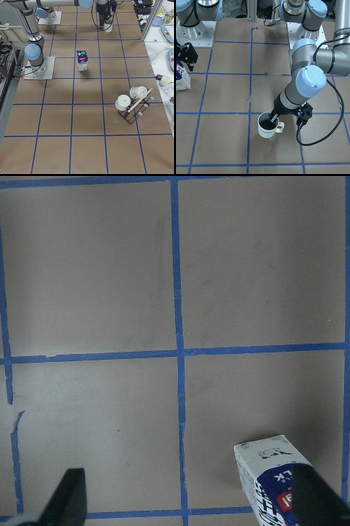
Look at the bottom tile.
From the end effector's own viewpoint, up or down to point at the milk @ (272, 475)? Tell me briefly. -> Direction: down.
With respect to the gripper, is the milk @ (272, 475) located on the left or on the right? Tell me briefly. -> Going by the photo, right.
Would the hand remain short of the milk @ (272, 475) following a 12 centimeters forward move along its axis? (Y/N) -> Y
